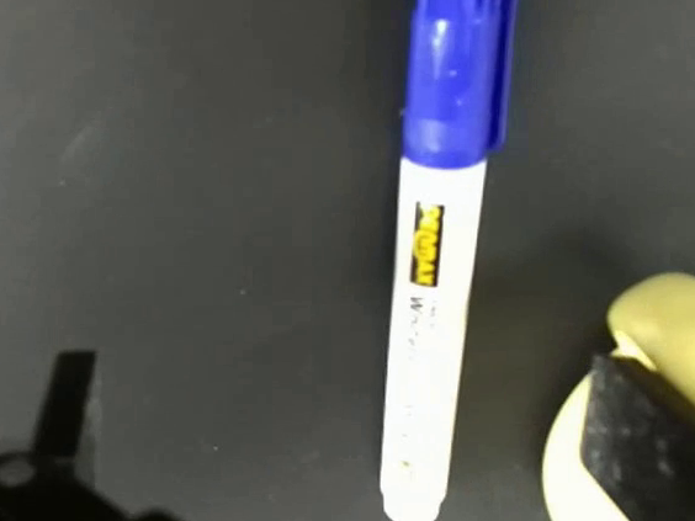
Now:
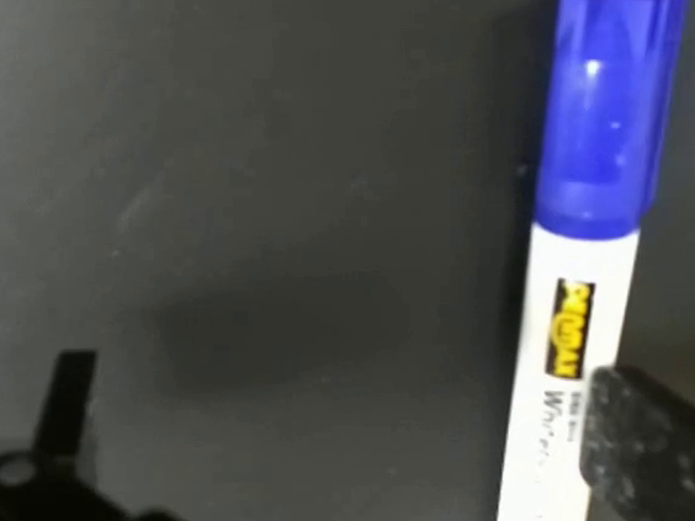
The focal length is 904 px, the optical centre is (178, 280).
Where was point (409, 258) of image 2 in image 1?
[307, 185]
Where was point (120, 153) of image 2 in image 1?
[63, 95]
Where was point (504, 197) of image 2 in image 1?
[382, 134]
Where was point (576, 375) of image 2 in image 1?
[432, 283]
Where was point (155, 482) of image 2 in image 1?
[97, 382]
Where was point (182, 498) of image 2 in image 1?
[121, 396]
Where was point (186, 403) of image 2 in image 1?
[122, 312]
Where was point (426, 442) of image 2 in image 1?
[325, 345]
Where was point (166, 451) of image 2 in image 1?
[106, 355]
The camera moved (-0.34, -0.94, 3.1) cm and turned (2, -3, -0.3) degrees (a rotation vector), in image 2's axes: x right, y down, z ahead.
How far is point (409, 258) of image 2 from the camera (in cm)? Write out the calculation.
Match in image 1: (307, 185)
Lens distortion: small
Without the rotation = (307, 185) rotated by (-2, 3, 0.3) degrees = (356, 217)
Shift in x = 356 - 409 = -53 px
Pixels from centre = 356 - 178 = 178 px
Depth = (focal length * move right - pixels from centre * move ahead) / shift = (904 * (-0.34) - 178 * 3.1) / (-53) = (-307.36 - 551.8) / (-53) = -859.16 / (-53) = 16.2 cm
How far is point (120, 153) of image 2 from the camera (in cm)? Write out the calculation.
Match in image 1: (63, 95)
Lens distortion: small
Without the rotation = (63, 95) rotated by (-2, 3, 0.3) degrees = (112, 128)
Shift in y = 128 - 153 = -25 px
Pixels from centre = 128 - 280 = -152 px
Depth = (focal length * move down - pixels from centre * move ahead) / shift = (904 * (-0.94) - (-152) * 3.1) / (-25) = (-849.76 - (-471.2)) / (-25) = -378.56 / (-25) = 15.1 cm
